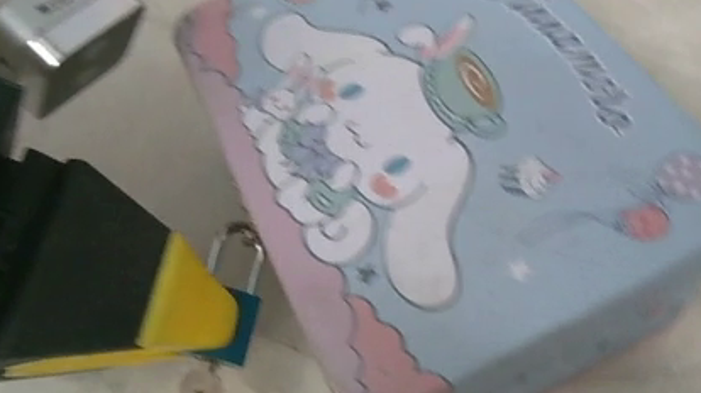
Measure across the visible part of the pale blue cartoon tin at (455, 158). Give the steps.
Real size ≈ 12.7 cm
Edges: (267, 253), (638, 67)
Size in the image = sqrt((638 - 267)^2 + (253 - 67)^2) = 415 px
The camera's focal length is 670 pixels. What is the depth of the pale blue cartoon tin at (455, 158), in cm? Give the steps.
Depth = focal length * real size / size in the image = 670 * 12.7 / 415 = 20.5 cm
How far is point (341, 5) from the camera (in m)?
0.239
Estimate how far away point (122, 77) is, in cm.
34.4
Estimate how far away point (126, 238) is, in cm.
18.9
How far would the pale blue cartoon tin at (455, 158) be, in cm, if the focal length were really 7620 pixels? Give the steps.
Depth = focal length * real size / size in the image = 7620 * 12.7 / 415 = 233.2 cm
